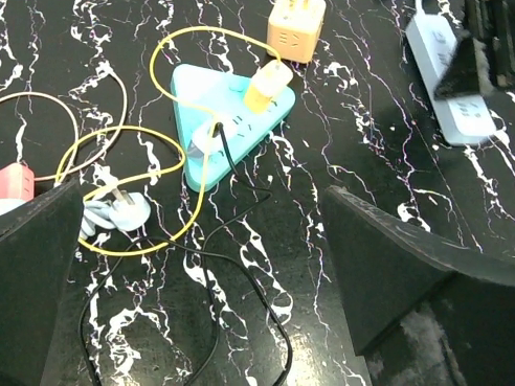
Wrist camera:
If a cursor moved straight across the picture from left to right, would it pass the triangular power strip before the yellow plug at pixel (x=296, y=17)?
Yes.
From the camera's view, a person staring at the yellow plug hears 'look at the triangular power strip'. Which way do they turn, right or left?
Left.
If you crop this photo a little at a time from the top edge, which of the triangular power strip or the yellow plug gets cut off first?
The yellow plug.
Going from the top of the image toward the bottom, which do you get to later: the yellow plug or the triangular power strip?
The triangular power strip.
